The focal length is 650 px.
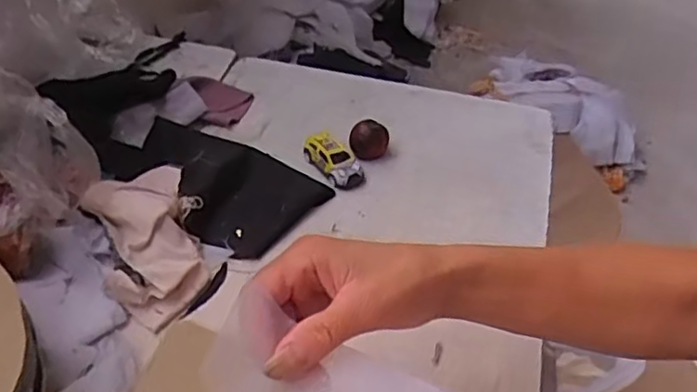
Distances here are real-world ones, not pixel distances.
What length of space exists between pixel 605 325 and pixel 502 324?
60mm

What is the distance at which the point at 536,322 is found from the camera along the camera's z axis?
1.245 ft

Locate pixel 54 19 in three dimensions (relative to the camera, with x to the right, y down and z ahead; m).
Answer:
(-0.208, -0.125, 0.468)

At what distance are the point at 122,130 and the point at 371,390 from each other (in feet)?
1.275

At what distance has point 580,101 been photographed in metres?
1.196

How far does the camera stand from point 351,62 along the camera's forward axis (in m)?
1.244

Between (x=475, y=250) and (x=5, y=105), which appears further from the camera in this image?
(x=5, y=105)

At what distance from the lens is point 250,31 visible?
132.9 cm

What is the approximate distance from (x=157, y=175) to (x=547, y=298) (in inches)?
12.93

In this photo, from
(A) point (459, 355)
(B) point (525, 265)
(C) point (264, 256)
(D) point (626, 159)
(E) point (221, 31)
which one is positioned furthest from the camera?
(E) point (221, 31)

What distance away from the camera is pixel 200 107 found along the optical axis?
618 millimetres

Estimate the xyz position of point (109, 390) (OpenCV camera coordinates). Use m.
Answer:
(-0.151, 0.123, 0.407)

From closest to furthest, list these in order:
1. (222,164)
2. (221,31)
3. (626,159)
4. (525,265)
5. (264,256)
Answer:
1. (525,265)
2. (264,256)
3. (222,164)
4. (626,159)
5. (221,31)

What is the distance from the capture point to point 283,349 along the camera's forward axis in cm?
30.7

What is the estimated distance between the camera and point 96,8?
0.660 m

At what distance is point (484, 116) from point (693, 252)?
28.7 centimetres

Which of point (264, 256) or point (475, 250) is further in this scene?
point (264, 256)

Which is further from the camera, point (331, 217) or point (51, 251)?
point (331, 217)

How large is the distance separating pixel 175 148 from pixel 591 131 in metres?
0.843

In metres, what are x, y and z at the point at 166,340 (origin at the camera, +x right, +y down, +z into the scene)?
(-0.123, 0.098, 0.437)

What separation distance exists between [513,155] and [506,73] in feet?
2.457

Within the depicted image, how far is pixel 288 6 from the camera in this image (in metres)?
1.267

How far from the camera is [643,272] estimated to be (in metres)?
0.376
